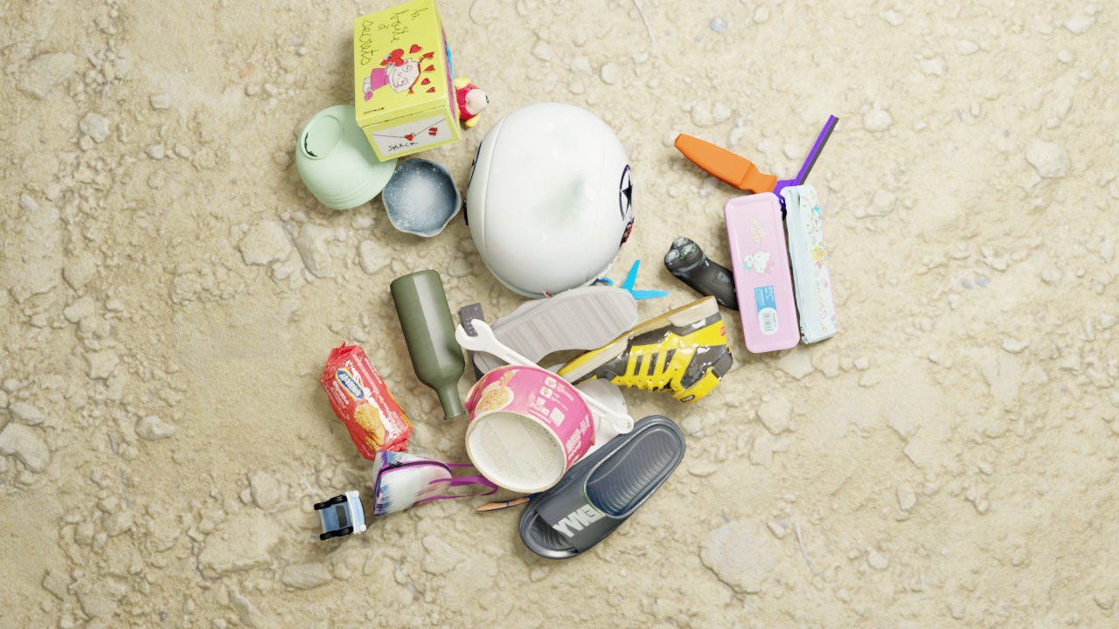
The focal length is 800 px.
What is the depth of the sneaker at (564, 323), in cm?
108.5
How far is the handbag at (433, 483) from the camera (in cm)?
109.9
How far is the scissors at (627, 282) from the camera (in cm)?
110.6
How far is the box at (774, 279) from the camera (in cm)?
108.0
